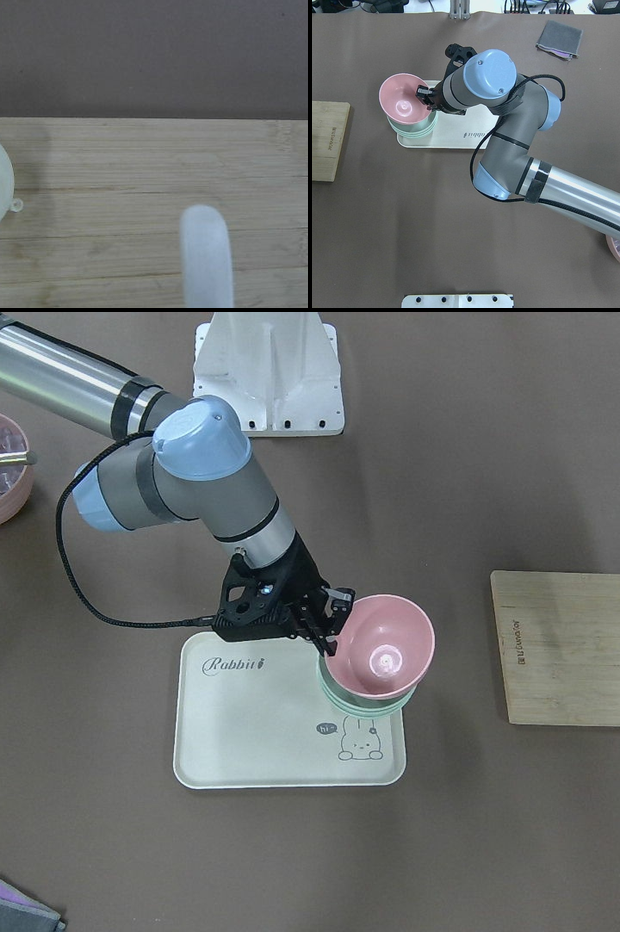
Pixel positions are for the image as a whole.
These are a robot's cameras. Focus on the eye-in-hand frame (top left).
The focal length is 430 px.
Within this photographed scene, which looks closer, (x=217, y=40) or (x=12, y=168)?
(x=12, y=168)

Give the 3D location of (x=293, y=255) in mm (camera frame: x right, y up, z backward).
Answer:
(82, -60, -250)

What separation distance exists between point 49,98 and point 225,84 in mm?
105

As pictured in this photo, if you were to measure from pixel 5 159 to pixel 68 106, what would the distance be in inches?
2.11

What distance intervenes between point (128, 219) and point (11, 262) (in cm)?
6.3

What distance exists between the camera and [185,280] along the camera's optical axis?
145mm

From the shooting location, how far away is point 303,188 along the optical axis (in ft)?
0.83

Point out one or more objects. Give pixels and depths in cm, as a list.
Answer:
- board (114, 167): 23.7 cm
- spoon (205, 273): 14.2 cm

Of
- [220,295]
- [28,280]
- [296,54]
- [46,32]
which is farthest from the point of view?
[296,54]

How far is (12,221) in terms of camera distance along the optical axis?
228 mm

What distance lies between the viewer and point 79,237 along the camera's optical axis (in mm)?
232

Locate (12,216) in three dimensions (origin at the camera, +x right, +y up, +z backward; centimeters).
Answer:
(-7.3, -3.2, -22.8)

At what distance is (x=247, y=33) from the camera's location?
267 mm

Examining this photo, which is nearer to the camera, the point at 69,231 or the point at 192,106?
the point at 69,231

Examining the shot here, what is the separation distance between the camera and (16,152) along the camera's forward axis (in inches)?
9.03

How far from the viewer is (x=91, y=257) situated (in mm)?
233

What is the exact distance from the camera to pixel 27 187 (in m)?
0.23
